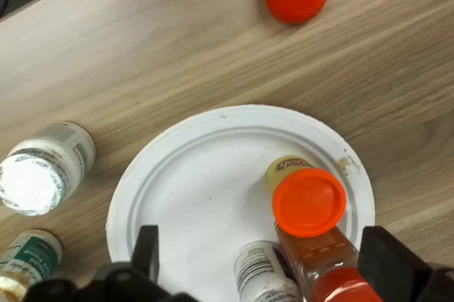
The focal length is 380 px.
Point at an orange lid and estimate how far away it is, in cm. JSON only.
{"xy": [309, 194], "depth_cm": 25.9}
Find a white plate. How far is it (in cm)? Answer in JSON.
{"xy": [191, 190], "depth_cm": 31.1}
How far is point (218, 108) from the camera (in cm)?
26.9
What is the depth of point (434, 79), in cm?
28.6
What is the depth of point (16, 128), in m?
0.29
